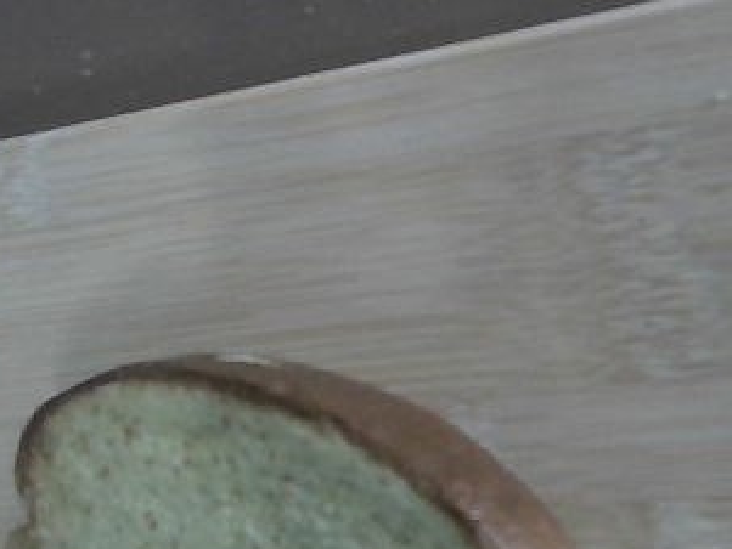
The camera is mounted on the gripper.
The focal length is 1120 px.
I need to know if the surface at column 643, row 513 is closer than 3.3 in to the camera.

No

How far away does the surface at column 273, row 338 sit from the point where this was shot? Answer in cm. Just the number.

19.3

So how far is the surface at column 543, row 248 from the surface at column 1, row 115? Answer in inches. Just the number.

4.7

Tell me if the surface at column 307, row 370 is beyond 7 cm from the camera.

Yes

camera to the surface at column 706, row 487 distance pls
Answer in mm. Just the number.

169

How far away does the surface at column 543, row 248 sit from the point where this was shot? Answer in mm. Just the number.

172

